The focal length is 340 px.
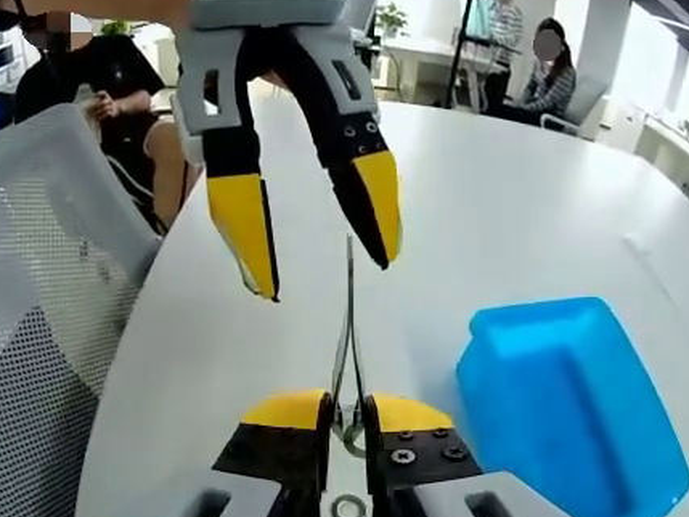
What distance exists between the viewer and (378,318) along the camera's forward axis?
0.792 ft

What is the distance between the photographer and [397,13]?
2.40 meters

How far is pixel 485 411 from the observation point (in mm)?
165

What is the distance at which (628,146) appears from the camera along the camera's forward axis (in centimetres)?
202.9

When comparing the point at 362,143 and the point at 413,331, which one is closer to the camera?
the point at 362,143

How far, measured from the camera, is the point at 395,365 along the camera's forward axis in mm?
213

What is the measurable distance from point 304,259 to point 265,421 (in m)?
0.20

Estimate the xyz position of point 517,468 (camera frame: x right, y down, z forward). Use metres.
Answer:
(0.083, 0.104, 0.127)

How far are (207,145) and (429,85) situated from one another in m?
2.84

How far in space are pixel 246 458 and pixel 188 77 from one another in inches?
5.53

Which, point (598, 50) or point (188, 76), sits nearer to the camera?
point (188, 76)

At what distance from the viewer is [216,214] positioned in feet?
0.39

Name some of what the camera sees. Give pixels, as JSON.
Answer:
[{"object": "tweezers", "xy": [349, 329]}]

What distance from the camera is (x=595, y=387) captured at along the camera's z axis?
0.612 ft

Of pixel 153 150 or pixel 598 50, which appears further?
pixel 598 50

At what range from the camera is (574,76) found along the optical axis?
1.48m

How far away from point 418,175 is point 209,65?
329 millimetres

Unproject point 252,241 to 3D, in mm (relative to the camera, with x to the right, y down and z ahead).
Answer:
(-33, -6, 120)
